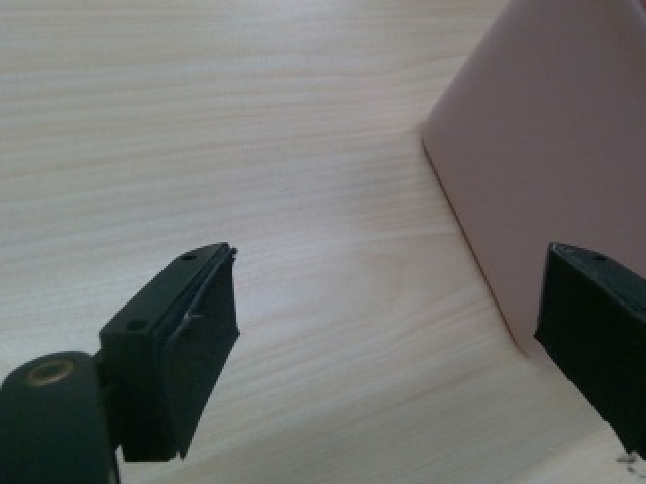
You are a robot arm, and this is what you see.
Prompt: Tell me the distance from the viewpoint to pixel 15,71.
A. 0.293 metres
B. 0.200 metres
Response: B

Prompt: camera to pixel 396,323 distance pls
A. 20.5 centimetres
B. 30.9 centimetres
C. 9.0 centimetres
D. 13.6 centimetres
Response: A

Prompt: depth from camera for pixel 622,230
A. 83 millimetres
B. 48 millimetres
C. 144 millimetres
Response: C

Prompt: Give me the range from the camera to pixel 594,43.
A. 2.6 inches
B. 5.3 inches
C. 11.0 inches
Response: B

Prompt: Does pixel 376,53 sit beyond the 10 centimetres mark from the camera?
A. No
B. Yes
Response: B

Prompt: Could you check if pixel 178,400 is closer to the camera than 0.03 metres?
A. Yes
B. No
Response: B

